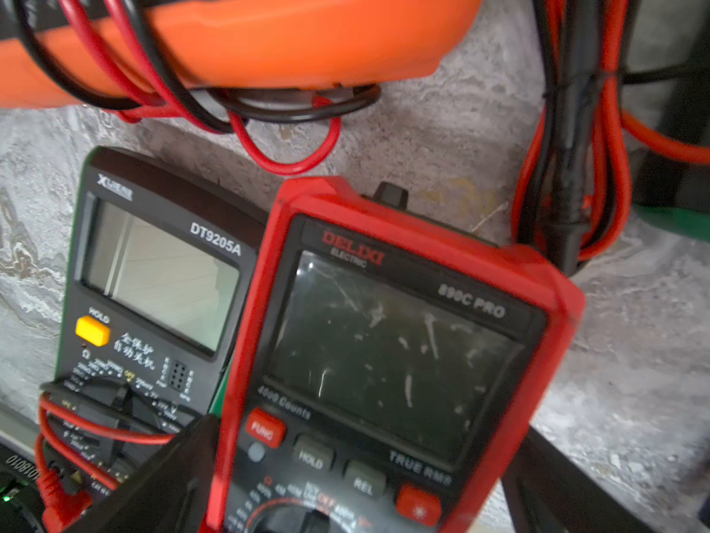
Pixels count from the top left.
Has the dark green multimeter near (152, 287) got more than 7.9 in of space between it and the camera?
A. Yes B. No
B. No
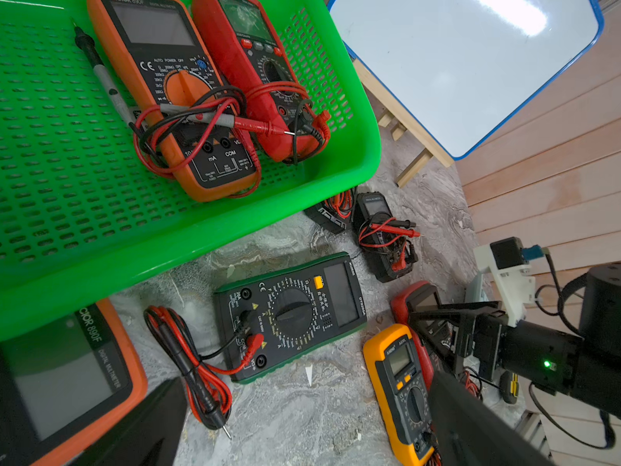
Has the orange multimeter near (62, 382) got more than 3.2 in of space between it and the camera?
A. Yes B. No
A. Yes
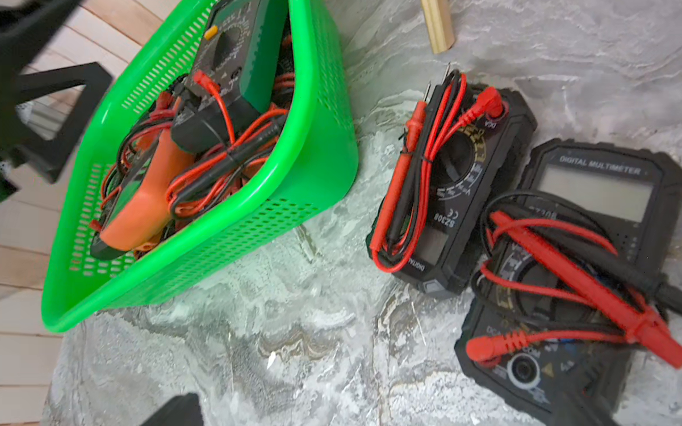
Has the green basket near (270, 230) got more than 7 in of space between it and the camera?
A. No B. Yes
B. Yes
